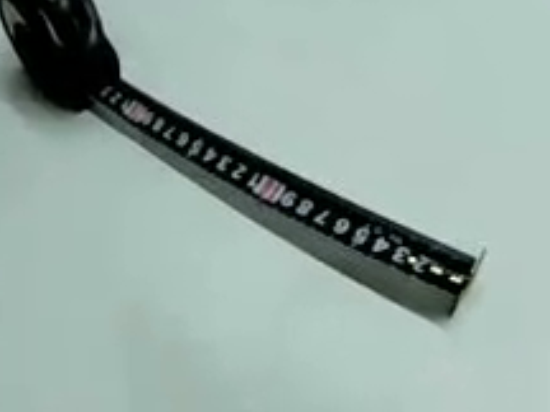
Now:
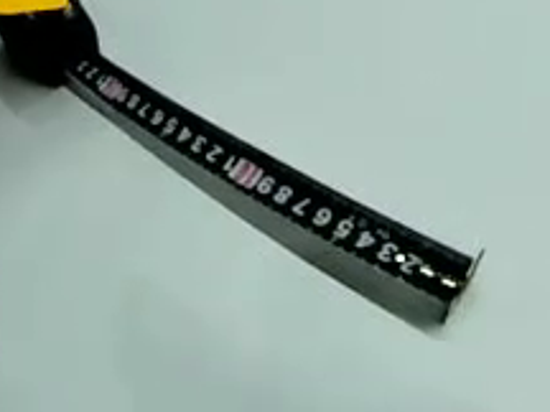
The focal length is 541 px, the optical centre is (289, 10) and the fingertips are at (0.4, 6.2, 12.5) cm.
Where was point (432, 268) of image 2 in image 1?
[441, 267]
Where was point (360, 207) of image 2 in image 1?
[375, 216]
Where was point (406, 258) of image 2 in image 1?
[417, 259]
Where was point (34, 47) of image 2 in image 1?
[59, 73]
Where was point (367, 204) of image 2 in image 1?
[381, 213]
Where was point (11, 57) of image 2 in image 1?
[36, 83]
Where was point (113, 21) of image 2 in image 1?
[130, 48]
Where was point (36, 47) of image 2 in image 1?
[61, 73]
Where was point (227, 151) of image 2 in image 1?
[251, 169]
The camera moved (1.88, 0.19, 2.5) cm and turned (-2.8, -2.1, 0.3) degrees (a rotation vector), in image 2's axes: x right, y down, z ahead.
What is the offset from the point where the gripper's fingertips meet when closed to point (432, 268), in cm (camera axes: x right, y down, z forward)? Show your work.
Match in image 1: (441, 267)
Lens distortion: too large to triangulate
Estimated depth ≈ 18.0 cm
Right of the camera ≈ 5.3 cm
Down from the camera ≈ 9.6 cm
From the fingertips = (right, down, depth) - fingertips = (5.3, 9.6, 18.0) - (0.4, 6.2, 12.5) = (4.9, 3.4, 5.5) cm
Between the fingers? no
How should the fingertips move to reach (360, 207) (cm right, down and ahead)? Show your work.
Match in image 1: (375, 216)
Lens distortion: noticeable, but triangulation still works here
Without the rotation = (375, 216) rotated by (2.8, 2.1, -0.3) degrees = (395, 187)
Disparity in x = 395 - 360 = 35 px
Pixels from centre = 395 - 289 = 106 px
Depth = (focal length * move right - pixels from centre * move ahead) / disparity = (541 * 1.88 - 106 * 2.5) / 35 = (1017.08 - 265) / 35 = 752.08 / 35 = 21.5 cm
Right of the camera ≈ 3.0 cm
Down from the camera ≈ 8.3 cm
From the fingertips = (right, down, depth) - fingertips = (3.0, 8.3, 21.5) - (0.4, 6.2, 12.5) = (2.6, 2.1, 9.0) cm
Between the fingers? no
